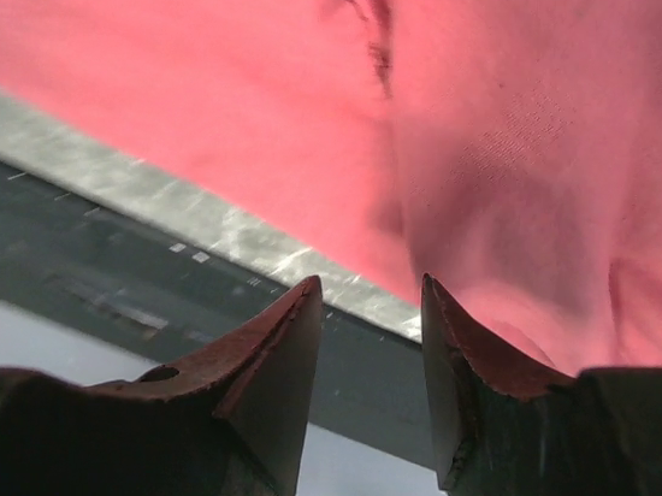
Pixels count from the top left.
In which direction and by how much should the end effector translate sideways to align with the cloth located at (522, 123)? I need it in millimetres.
Right: 45mm
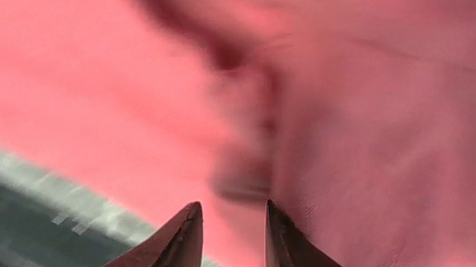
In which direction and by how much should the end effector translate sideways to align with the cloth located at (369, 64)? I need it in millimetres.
Right: 38mm
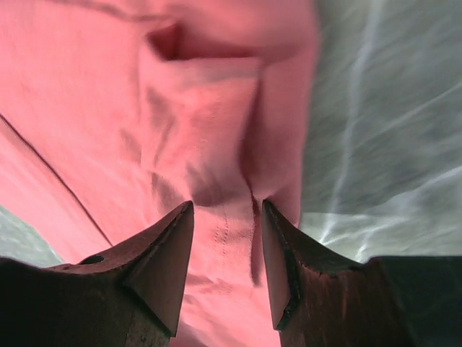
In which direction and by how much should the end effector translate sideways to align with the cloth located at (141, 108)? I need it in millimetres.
Left: 37mm
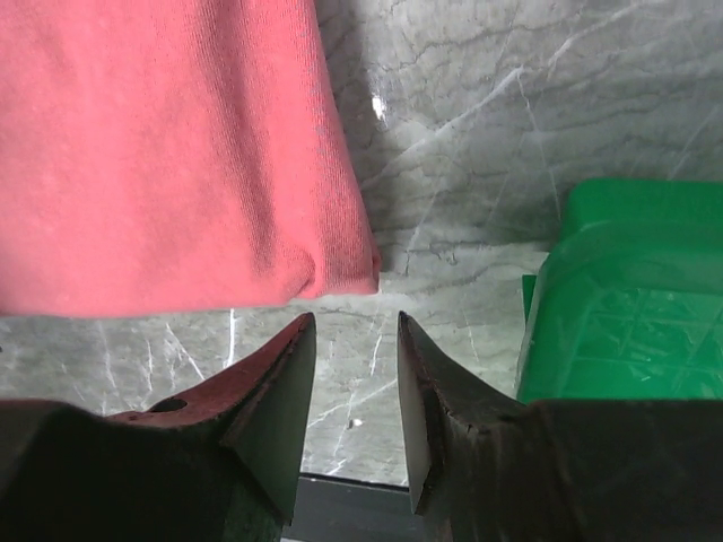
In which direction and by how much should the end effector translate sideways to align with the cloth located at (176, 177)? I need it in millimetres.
Left: 61mm
